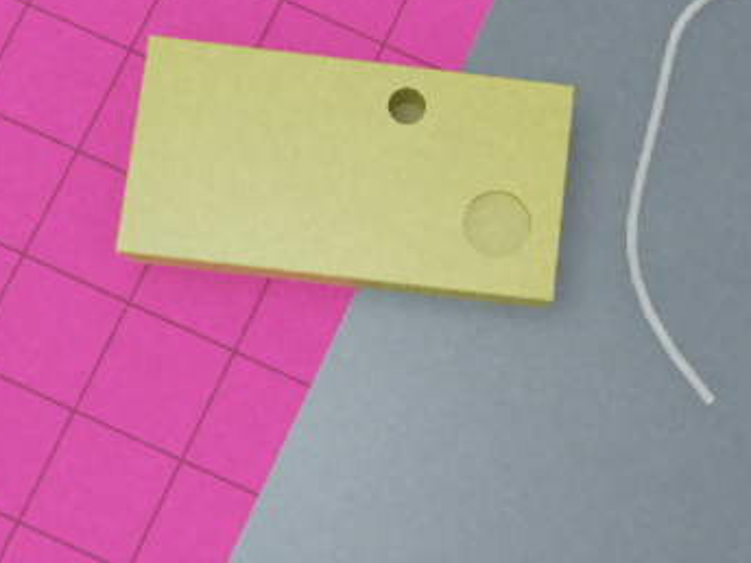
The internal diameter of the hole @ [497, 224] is 1.9 cm.
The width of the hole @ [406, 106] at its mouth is 1.1 cm.
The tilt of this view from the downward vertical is 6°.
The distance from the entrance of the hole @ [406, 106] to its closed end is 2.0 cm.
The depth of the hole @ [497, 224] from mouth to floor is 0.4 cm.
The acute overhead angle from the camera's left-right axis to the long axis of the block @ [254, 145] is 7°.
